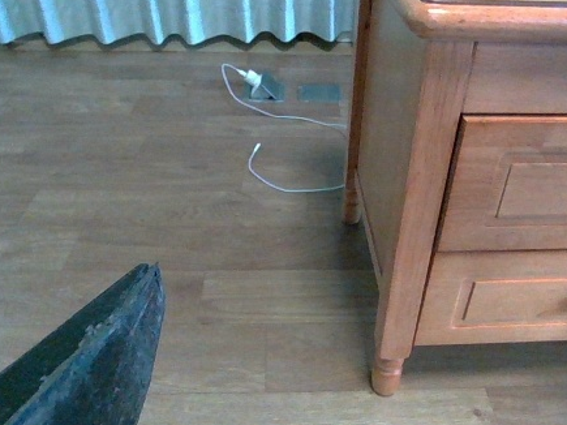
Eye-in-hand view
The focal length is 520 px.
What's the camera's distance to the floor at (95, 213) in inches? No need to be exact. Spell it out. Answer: forty inches
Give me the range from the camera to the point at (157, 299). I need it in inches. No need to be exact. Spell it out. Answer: four inches
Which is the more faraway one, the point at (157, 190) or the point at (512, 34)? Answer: the point at (157, 190)
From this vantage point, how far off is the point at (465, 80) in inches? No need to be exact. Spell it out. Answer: sixteen inches
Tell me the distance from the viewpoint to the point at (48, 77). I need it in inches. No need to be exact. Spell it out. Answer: sixty inches
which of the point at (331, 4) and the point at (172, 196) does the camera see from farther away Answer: the point at (331, 4)
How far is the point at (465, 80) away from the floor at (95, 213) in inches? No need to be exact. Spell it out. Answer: thirty-two inches
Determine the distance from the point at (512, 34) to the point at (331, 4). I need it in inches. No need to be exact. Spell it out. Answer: fifty-three inches
